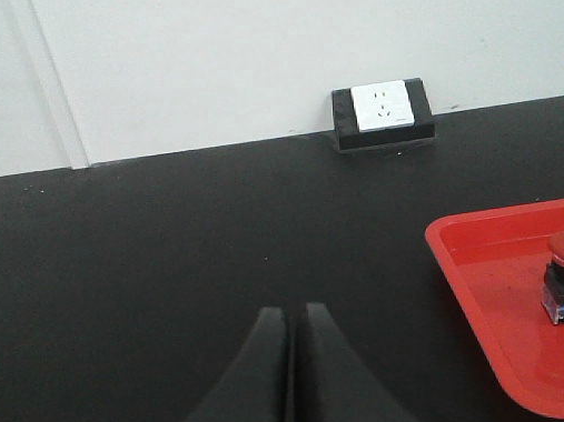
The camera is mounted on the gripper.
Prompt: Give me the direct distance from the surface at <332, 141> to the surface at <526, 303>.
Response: 45.0 cm

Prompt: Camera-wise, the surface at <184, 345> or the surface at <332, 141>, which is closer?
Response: the surface at <184, 345>

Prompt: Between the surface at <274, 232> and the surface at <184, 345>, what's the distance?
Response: 19.6 cm

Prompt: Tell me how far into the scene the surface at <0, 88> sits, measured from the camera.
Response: 86.6 cm

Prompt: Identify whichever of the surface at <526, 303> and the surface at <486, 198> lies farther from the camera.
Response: the surface at <486, 198>

